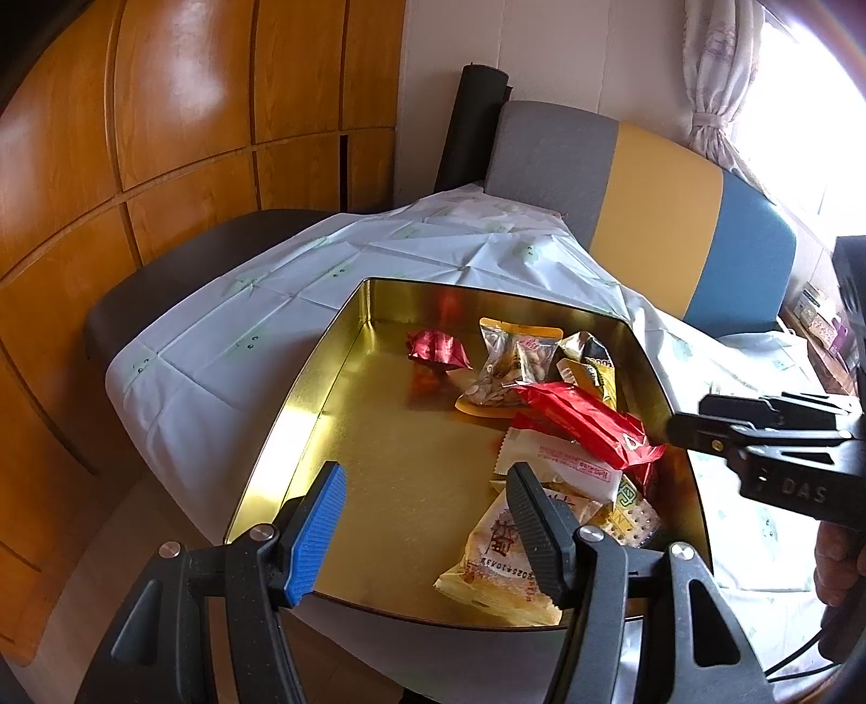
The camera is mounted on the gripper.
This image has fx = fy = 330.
Moving the long red packet at [615, 436] the least distance sideways to touch a side border, which border, left or right, would it touch? right
After a pan to centre the long red packet at [615, 436] that stops halfway, on which side of centre does the long red packet at [615, 436] remain, left or right? right
